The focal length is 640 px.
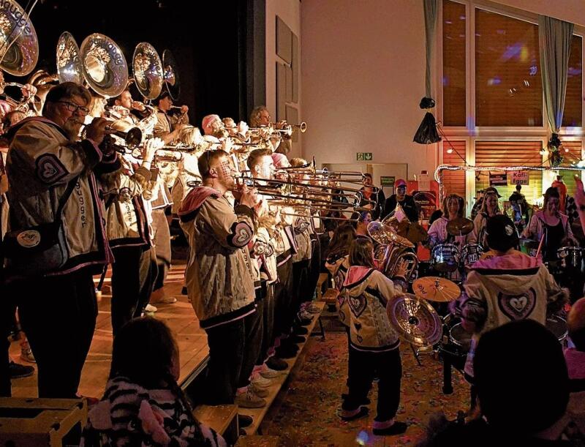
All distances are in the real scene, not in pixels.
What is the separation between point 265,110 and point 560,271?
11.8 feet

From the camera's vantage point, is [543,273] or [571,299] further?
[571,299]

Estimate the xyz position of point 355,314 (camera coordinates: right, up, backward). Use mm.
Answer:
(430, -629, -4418)

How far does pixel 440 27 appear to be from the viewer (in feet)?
46.6

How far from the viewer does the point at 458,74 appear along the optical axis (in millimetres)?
14336

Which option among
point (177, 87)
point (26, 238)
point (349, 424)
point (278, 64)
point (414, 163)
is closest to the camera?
point (26, 238)

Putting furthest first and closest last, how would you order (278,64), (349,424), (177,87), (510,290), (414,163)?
1. (414,163)
2. (278,64)
3. (177,87)
4. (349,424)
5. (510,290)

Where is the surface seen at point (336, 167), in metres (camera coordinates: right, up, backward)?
(0.95, 1.22, -14.09)

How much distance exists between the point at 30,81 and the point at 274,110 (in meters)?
5.94

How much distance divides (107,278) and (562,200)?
23.8 feet

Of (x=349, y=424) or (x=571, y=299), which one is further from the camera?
(x=571, y=299)

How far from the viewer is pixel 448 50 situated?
14.3m

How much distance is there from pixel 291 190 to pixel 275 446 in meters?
2.16

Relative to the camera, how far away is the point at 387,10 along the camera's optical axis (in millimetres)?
14000

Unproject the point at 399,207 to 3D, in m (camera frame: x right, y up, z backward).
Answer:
(1.28, 0.19, -7.70)

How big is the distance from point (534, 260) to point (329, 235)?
6.04 meters

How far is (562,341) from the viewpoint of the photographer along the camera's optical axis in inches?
153

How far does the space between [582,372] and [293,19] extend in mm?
11489

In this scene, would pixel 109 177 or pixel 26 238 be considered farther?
pixel 109 177

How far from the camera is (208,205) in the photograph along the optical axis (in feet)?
11.5

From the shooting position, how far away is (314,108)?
1404cm

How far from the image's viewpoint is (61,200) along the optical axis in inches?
106

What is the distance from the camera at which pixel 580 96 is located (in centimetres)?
1444
